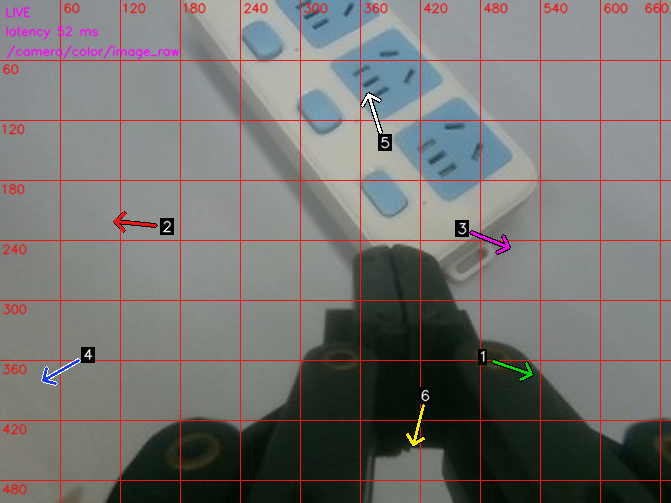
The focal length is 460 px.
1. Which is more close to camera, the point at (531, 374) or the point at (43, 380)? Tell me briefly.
The point at (531, 374) is closer.
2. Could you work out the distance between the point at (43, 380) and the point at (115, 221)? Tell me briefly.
About 0.068 m, straight-line.
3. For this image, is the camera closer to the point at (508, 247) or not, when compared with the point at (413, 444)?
no
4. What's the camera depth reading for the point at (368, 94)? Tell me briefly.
It's about 0.183 m away.
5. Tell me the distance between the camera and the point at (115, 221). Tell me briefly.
Depth: 0.200 m.
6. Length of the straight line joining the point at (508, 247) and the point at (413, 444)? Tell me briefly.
The distance is about 0.134 m.
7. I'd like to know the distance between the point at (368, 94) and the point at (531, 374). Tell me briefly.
My estimate is 0.141 m.
